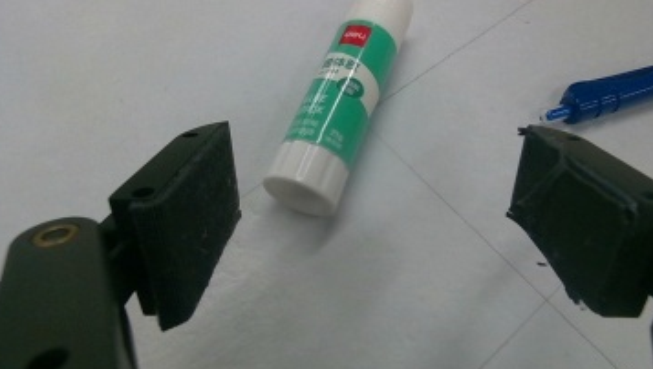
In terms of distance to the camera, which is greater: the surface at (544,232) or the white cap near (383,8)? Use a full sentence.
Between the surface at (544,232) and the white cap near (383,8), the more distant from the lens is the white cap near (383,8).
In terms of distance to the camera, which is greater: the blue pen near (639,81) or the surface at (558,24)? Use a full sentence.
Between the blue pen near (639,81) and the surface at (558,24), the more distant from the lens is the surface at (558,24).
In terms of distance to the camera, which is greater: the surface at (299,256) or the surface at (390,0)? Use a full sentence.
Between the surface at (299,256) and the surface at (390,0), the more distant from the lens is the surface at (390,0).
